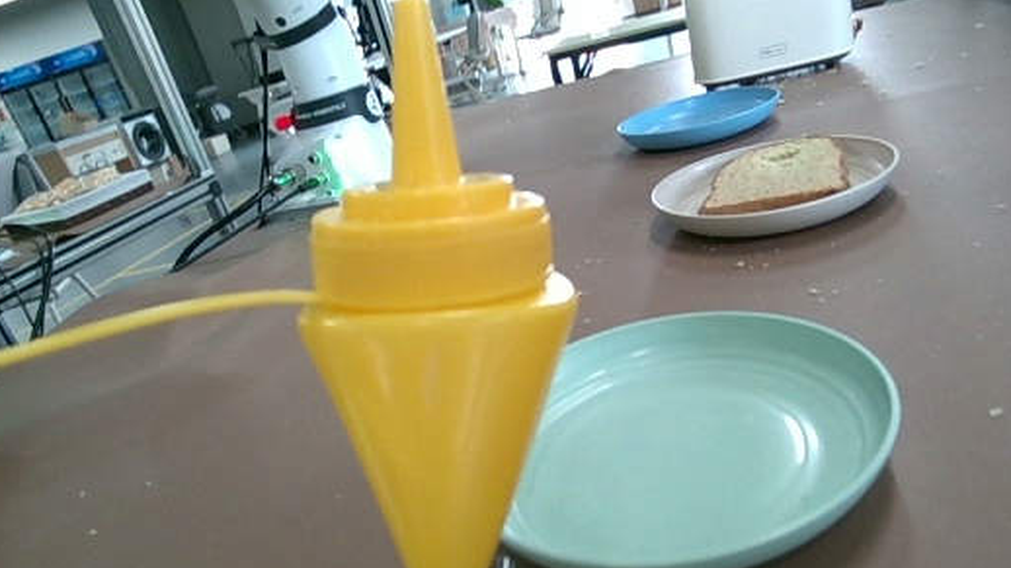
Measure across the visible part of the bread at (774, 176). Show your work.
Real size ≈ 10.7 cm
Edge pixels: (710, 190), (843, 161)
Apparent size = √((843 - 710)² + (190 - 161)²) = 136 px
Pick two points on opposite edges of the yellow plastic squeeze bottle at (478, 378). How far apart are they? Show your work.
Real size ≈ 3.5 cm
Edge pixels: (344, 419), (559, 355)
Apparent size = √((559 - 344)² + (419 - 355)²) = 224 px
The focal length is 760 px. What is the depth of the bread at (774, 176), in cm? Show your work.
Depth = focal length · real size / apparent size = 760 · 10.7 / 136 = 59.8 cm
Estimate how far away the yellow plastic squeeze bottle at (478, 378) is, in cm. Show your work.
Depth = focal length · real size / apparent size = 760 · 3.5 / 224 = 11.9 cm
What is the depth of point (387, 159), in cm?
113.0
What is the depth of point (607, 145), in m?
1.003
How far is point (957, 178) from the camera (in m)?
0.580
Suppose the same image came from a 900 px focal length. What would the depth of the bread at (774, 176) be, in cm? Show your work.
Depth = focal length · real size / apparent size = 900 · 10.7 / 136 = 70.8 cm
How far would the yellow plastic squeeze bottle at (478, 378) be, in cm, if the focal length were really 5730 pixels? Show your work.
Depth = focal length · real size / apparent size = 5730 · 3.5 / 224 = 89.5 cm
